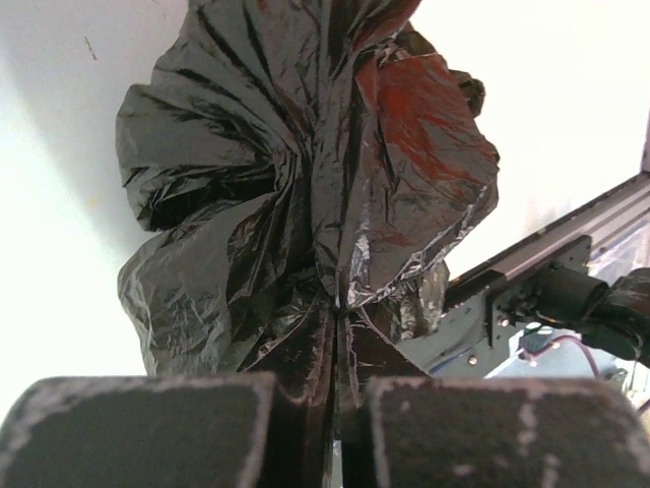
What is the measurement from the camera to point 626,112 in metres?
0.522

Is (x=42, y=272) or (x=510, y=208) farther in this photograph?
(x=510, y=208)

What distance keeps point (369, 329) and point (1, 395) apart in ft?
0.763

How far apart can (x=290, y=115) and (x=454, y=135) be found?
0.189 ft

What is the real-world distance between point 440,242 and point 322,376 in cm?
7.9

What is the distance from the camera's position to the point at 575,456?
2.9 centimetres

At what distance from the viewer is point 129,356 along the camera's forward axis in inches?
10.53

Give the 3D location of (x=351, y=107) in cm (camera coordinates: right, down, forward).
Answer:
(0.8, -4.0, 12.7)

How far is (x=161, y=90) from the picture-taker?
0.532ft

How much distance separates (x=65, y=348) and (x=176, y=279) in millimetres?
135

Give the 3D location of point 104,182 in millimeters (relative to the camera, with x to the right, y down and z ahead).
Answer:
(-116, -32, 233)

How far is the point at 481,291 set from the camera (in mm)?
445

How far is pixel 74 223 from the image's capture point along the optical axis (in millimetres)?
231

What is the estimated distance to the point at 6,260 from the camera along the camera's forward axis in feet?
0.718

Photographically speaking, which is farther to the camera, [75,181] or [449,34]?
[449,34]

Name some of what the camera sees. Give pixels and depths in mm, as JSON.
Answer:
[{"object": "trash bag", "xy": [305, 173], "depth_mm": 137}]

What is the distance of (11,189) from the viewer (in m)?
0.212

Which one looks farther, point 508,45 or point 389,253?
point 508,45
